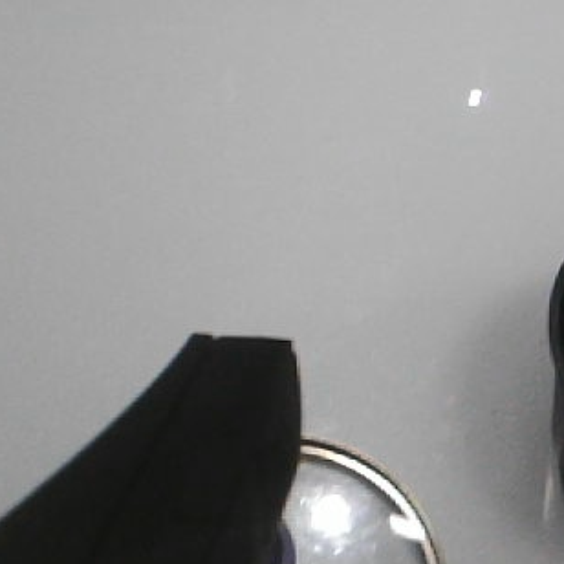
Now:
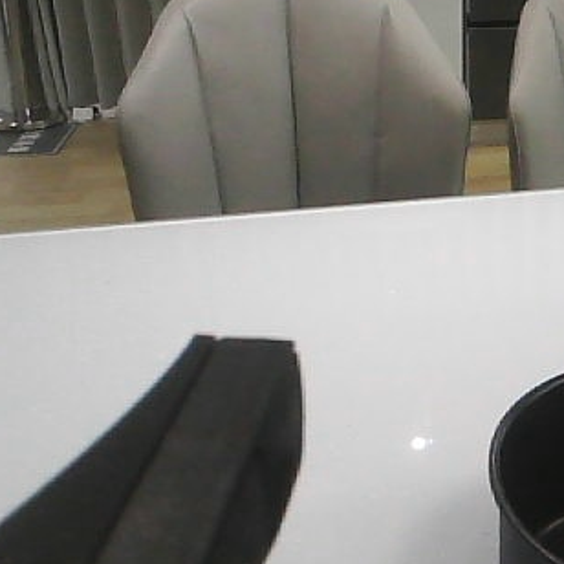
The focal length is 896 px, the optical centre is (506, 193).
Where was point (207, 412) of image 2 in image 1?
on the gripper
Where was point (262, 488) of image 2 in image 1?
on the gripper
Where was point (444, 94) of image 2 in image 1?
out of view
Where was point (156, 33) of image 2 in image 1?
out of view
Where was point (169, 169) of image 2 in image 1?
out of view
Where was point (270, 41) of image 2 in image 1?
out of view
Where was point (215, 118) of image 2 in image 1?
out of view
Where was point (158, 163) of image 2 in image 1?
out of view
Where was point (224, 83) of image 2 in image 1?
out of view
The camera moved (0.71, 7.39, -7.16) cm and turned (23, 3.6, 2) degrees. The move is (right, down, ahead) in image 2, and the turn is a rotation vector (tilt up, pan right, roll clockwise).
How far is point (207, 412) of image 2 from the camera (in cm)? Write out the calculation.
Same point in image 1: it moves with the camera, so can't triangulate
Depth by eye ≈ 9.4 cm
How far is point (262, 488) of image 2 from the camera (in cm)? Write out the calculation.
Same point in image 1: it moves with the camera, so can't triangulate
Depth by eye ≈ 9.4 cm
